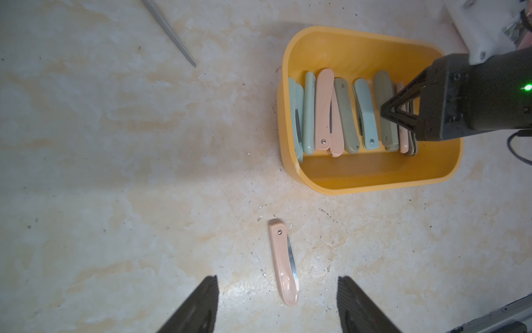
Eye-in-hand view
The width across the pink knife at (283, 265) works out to 1.1in.
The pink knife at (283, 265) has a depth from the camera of 9.0in.
